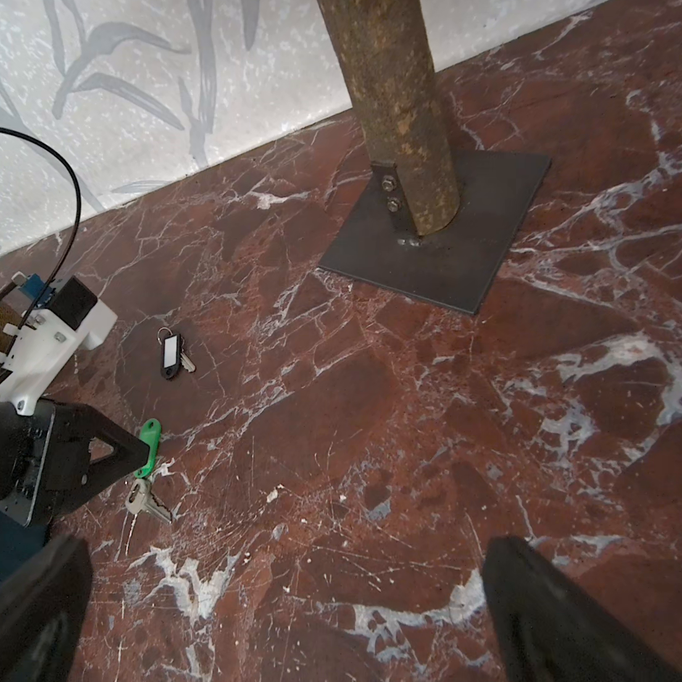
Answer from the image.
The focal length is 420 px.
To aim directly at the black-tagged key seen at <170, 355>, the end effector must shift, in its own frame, down.
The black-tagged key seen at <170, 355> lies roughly 33.2 centimetres from the fingertips.
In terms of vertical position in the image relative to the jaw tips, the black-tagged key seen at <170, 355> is further up.
